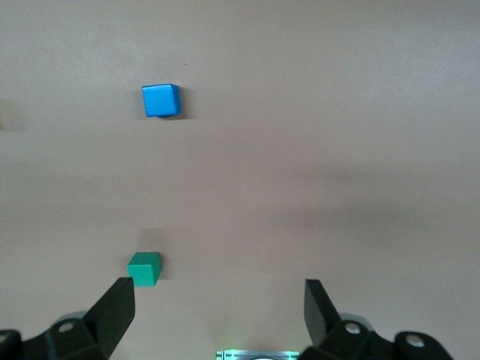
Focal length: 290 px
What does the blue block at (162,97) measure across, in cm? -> 5.7
